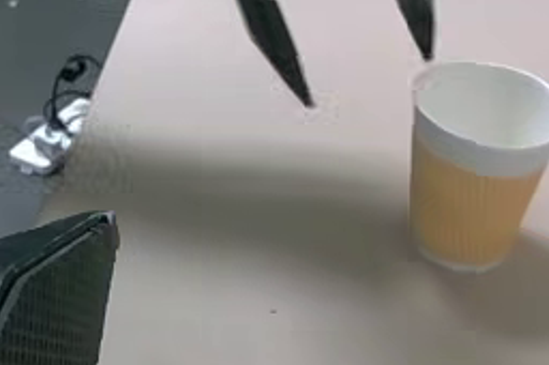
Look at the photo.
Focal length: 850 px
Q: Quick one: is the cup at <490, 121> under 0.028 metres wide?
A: No.
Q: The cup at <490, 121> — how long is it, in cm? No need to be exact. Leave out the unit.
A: 10
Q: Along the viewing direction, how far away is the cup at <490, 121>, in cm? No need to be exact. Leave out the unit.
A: 42
